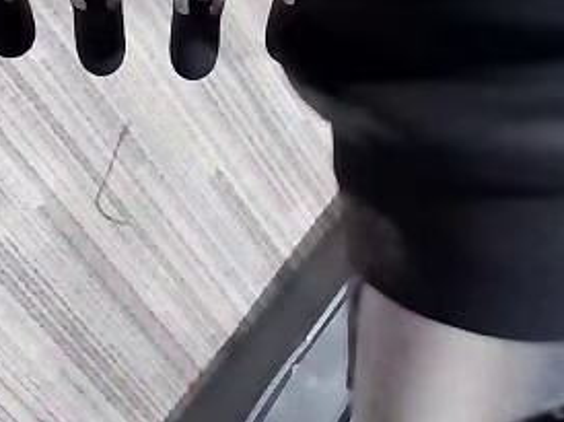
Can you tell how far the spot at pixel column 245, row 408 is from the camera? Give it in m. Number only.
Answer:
0.572
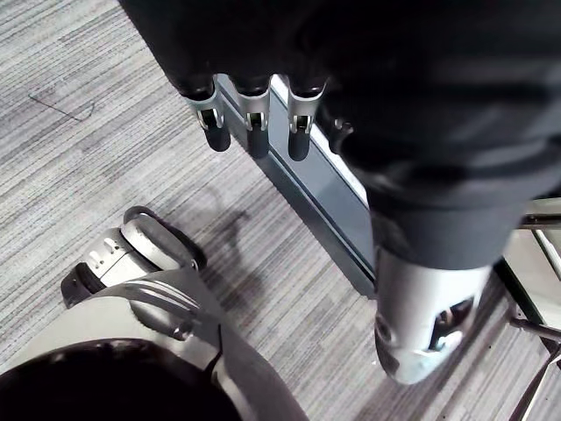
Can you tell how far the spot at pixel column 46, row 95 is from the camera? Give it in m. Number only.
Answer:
0.507
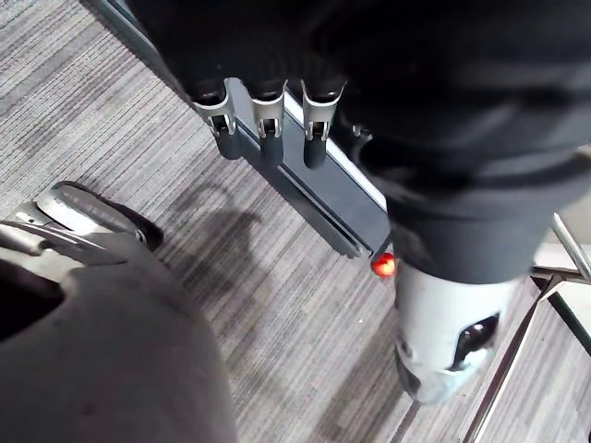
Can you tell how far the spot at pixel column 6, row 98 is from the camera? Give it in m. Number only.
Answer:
0.463
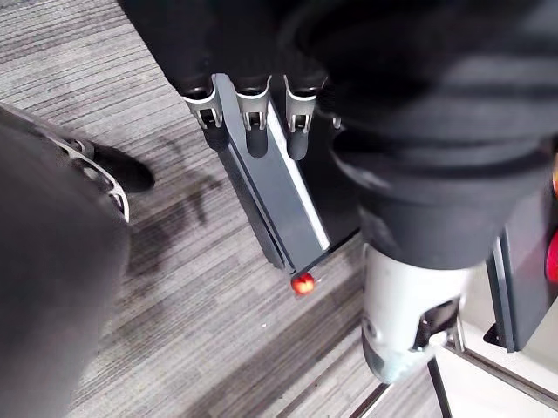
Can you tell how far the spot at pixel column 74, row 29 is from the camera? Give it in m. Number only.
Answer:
0.463
